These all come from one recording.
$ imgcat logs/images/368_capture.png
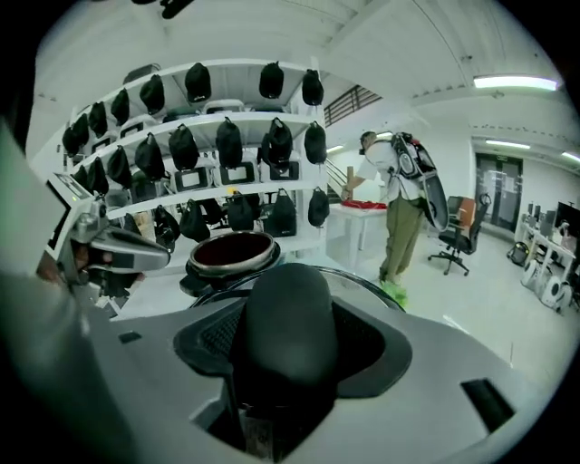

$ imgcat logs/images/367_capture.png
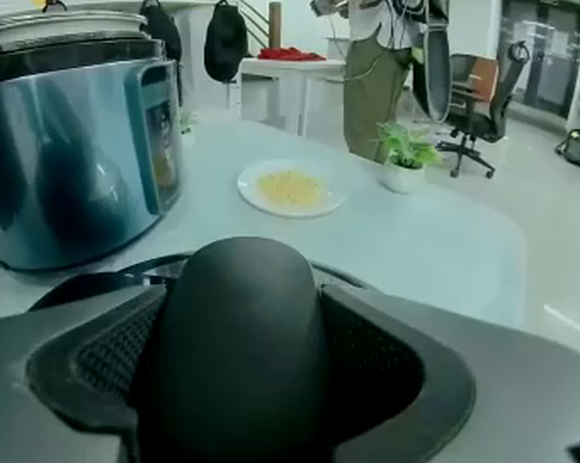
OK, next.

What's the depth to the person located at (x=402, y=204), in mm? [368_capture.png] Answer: 866 mm.
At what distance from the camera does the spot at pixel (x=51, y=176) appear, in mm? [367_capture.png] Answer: 127 mm or so.
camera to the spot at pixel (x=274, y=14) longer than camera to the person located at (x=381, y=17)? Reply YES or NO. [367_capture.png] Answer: YES.
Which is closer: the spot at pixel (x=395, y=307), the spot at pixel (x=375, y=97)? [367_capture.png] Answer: The spot at pixel (x=395, y=307) sits closer.
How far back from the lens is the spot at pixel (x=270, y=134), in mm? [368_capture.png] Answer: It's 646 mm away.
